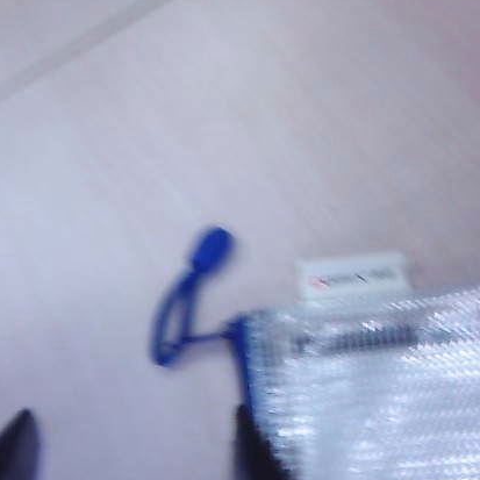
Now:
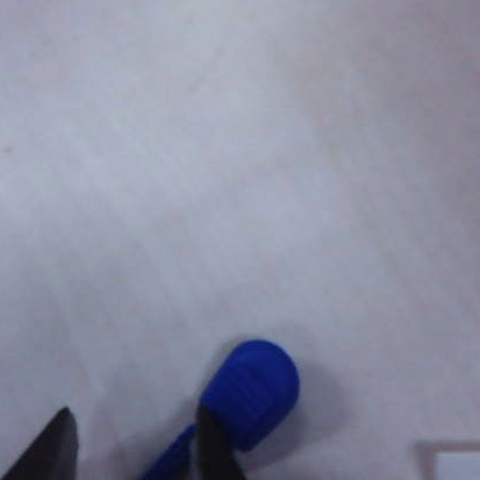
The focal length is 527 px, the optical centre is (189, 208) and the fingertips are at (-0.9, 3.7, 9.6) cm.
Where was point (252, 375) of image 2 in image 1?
[208, 242]
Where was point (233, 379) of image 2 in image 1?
[201, 245]
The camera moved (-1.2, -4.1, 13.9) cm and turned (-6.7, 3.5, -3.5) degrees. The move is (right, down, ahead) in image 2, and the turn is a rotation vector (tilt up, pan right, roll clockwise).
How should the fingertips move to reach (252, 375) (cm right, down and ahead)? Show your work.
Match in image 1: (208, 242)
Lens distortion: small
With the camera's turn undone = (208, 242) rotated by (6.7, -3.5, 3.5) degrees = (176, 180)
Parallax in y = 180 - 375 = -195 px
Pixels from centre = 180 - 208 = -28 px
Depth = (focal length * move down - pixels from centre * move ahead) / parallax = (527 * (-4.1) - (-28) * 13.9) / (-195) = (-2160.7 - (-389.2)) / (-195) = -1771.5 / (-195) = 9.1 cm
Right of the camera = (x - centre x) * depth / focal length = (252 - 189) * 9.1 / 527 = 1.1 cm
Down from the camera = (y - centre y) * depth / focal length = (375 - 208) * 9.1 / 527 = 2.9 cm
From the fingertips = (right, down, depth) - fingertips = (1.1, 2.9, 9.1) - (-0.9, 3.7, 9.6) = (2.0, -0.8, -0.5) cm
Between the fingers? yes
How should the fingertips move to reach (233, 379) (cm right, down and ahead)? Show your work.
Match in image 1: (201, 245)
Lens distortion: small
With the camera's turn undone = (201, 245) rotated by (6.7, -3.5, 3.5) degrees = (168, 183)
Parallax in y = 183 - 379 = -196 px
Pixels from centre = 183 - 208 = -25 px
Depth = (focal length * move down - pixels from centre * move ahead) / parallax = (527 * (-4.1) - (-25) * 13.9) / (-196) = (-2160.7 - (-347.5)) / (-196) = -1813.2 / (-196) = 9.3 cm
Right of the camera = (x - centre x) * depth / focal length = (233 - 189) * 9.3 / 527 = 0.8 cm
Down from the camera = (y - centre y) * depth / focal length = (379 - 208) * 9.3 / 527 = 3.0 cm
From the fingertips = (right, down, depth) - fingertips = (0.8, 3.0, 9.3) - (-0.9, 3.7, 9.6) = (1.7, -0.7, -0.3) cm
Between the fingers? yes
